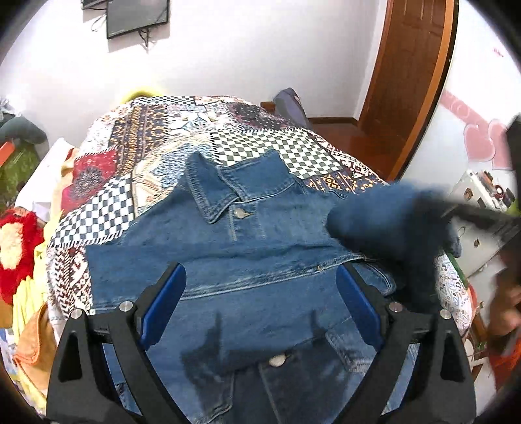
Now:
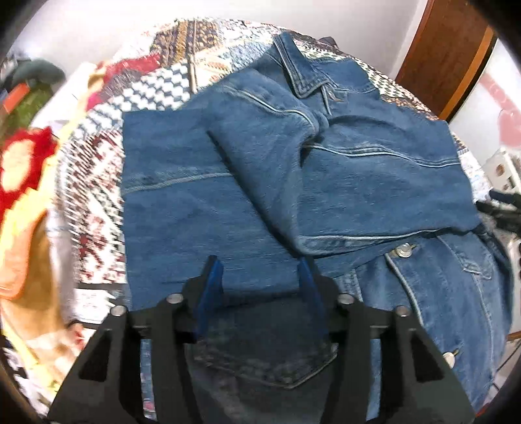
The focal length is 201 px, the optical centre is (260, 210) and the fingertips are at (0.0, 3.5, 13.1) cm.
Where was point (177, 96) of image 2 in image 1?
[125, 216]
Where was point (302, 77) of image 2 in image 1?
[209, 203]
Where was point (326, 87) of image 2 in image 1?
[234, 206]
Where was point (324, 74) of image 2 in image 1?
[237, 185]
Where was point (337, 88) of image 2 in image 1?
[247, 200]
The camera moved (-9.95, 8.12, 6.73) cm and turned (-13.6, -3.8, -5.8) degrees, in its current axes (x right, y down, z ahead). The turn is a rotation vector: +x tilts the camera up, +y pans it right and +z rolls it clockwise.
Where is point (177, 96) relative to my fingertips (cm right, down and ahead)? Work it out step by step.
Match in image 1: (125, 216)
Lens distortion: too large to triangulate
Depth ≈ 23.9 cm
Right of the camera ≈ -12.1 cm
Down from the camera ≈ -16.6 cm
From the fingertips = (right, down, depth) − fingertips = (-12.1, -16.6, 23.9) − (0.0, 3.5, 13.1) = (-12.1, -20.1, 10.8) cm
Between the fingers? no
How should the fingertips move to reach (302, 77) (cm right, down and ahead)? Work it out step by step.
Match in image 1: (209, 203)
Lens distortion: too large to triangulate
Depth ≈ 20.1 cm
Right of the camera ≈ 5.1 cm
Down from the camera ≈ -16.2 cm
From the fingertips = (right, down, depth) − fingertips = (5.1, -16.2, 20.1) − (0.0, 3.5, 13.1) = (5.1, -19.7, 7.0) cm
Between the fingers? no
